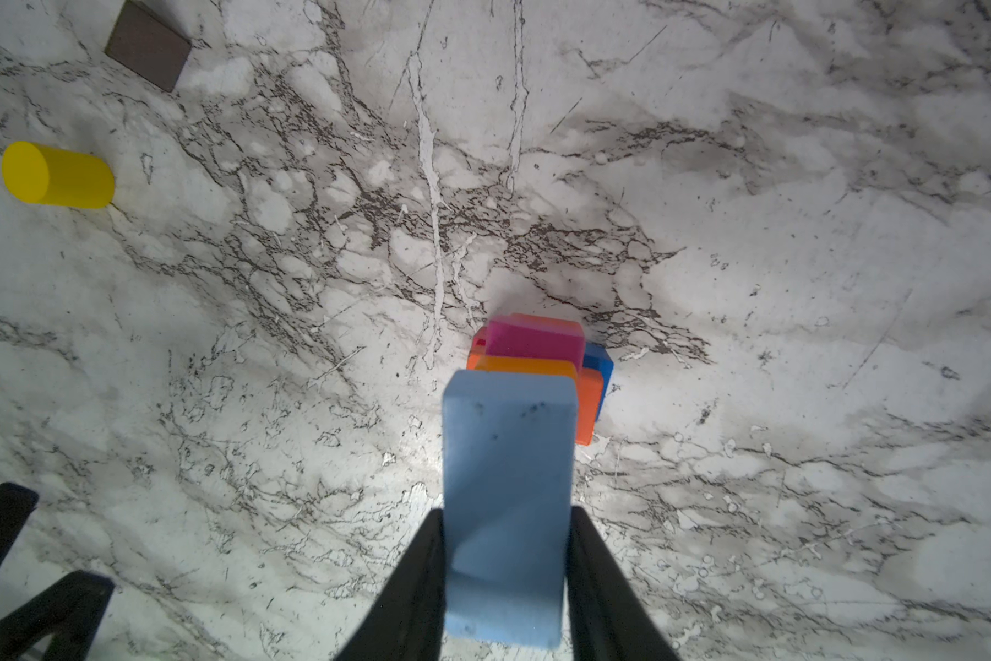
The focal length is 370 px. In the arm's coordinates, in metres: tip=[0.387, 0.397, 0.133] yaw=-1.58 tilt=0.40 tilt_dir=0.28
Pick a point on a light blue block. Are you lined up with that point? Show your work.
Light blue block: pixel (507, 458)
Where the gripper would land: (504, 528)
Error right in the picture ≈ 0.002 m
Error up in the picture ≈ 0.024 m
Picture right, in the arm's axes = (cos(yaw), sin(yaw)) = (cos(-1.58), sin(-1.58)) = (-0.009, -1.000)
Picture up, in the arm's axes = (-sin(yaw), cos(yaw)) = (1.000, -0.009)
Move = error right × picture right + error up × picture up = 0.002 × (-0.009, -1.000) + 0.024 × (1.000, -0.009) = (0.024, -0.002) m
New position = tip + move = (0.387, 0.397) + (0.024, -0.002) = (0.411, 0.395) m
Distance to move = √(0.024² + (-0.002)²) = 0.024 m
Lined up (within 0.02 m)? 0.024 ≥ 0.02, so no
